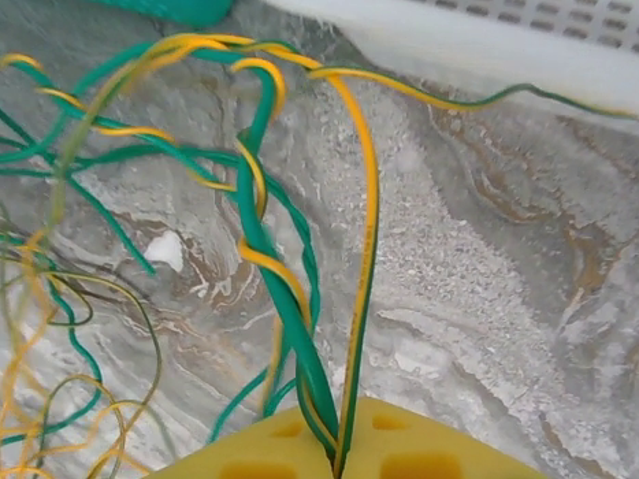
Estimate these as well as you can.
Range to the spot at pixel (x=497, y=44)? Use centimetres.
about 15.2 centimetres

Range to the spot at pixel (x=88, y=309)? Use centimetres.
about 26.7 centimetres

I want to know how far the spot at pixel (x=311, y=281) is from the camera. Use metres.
about 0.252 metres

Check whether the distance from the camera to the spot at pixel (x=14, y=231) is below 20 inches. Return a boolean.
true

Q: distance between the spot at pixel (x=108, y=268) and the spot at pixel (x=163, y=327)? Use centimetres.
about 4.3 centimetres

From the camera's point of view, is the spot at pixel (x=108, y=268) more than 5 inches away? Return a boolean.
true

